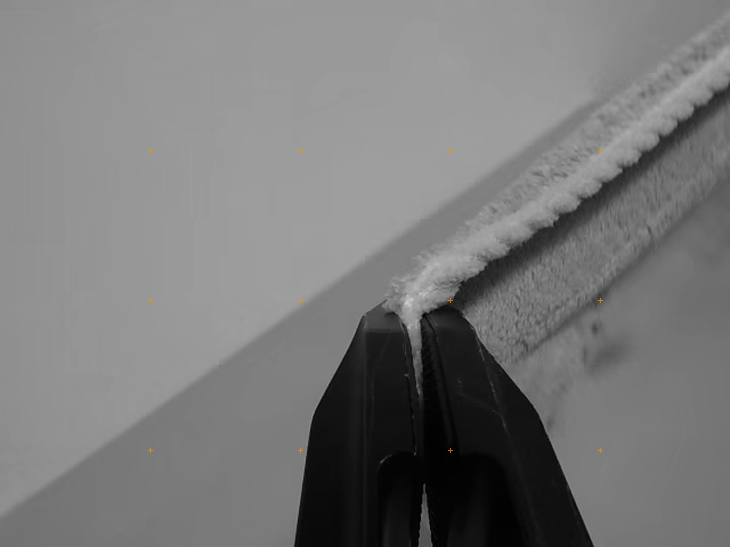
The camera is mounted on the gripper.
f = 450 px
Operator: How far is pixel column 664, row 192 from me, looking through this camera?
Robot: 11.2 cm
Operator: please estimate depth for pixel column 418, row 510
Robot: 6.4 cm
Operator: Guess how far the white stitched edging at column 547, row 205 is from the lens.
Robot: 9.5 cm
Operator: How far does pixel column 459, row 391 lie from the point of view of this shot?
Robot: 6.7 cm
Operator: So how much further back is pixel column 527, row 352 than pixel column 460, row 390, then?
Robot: 3.9 cm
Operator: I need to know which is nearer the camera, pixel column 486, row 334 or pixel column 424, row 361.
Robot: Pixel column 424, row 361
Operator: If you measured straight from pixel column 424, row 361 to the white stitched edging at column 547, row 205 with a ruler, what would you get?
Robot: 4.4 cm
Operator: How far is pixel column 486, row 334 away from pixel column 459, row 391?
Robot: 3.6 cm
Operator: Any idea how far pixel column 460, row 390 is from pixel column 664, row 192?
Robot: 8.5 cm
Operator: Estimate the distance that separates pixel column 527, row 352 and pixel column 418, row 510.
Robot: 5.5 cm
